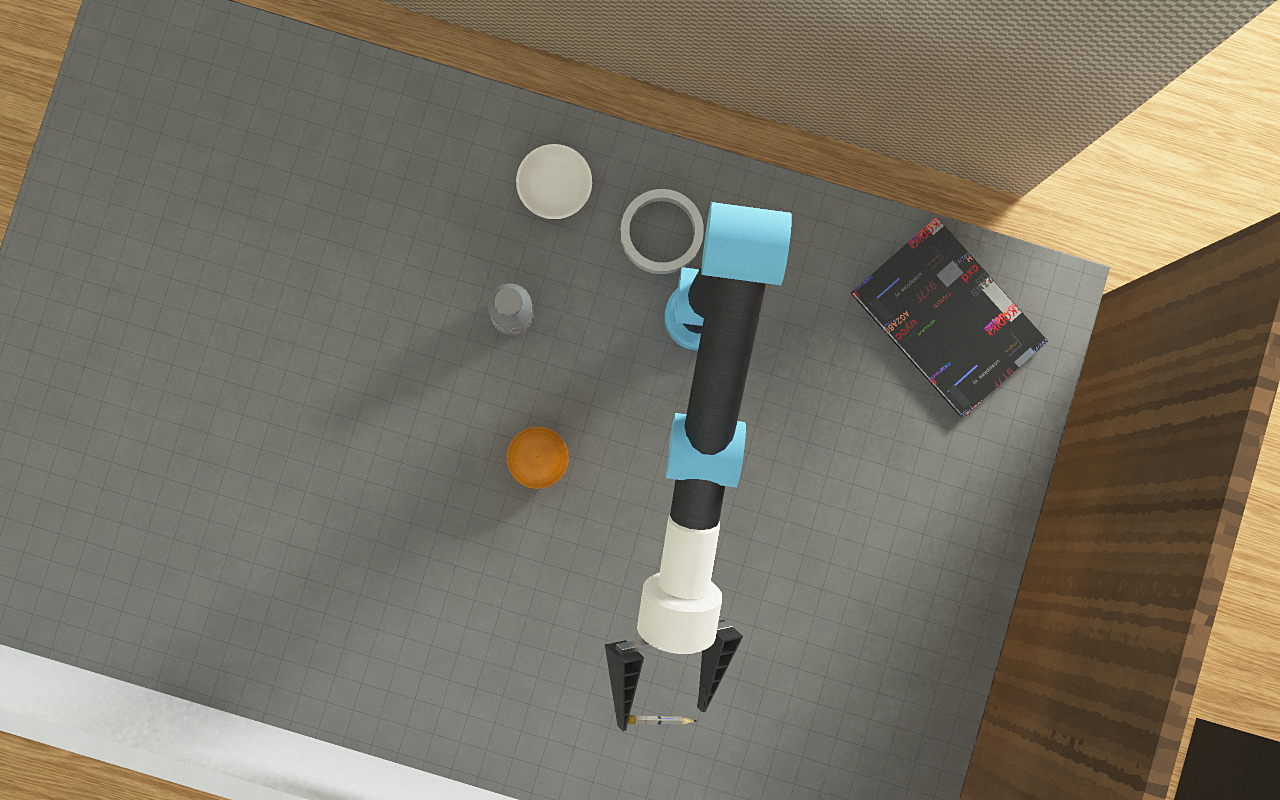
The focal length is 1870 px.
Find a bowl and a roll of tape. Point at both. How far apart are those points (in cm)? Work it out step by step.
Bowl: at (554, 181), depth ≈ 218.1 cm
Roll of tape: at (677, 201), depth ≈ 216.4 cm
Offset across the image ≈ 14.5 cm
Depth offset = 218.1 − 216.4 = 1.7 cm
Straight-line distance = √(offset across the image² + depth offset²) = √(14.5² + 1.7²) = 14.6 cm
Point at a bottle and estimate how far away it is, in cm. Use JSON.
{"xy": [510, 309], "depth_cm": 205.5}
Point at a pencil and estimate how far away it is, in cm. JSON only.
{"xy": [659, 720], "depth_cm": 180.9}
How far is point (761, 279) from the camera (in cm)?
150.7
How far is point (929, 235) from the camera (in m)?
2.176
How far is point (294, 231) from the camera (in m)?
2.171
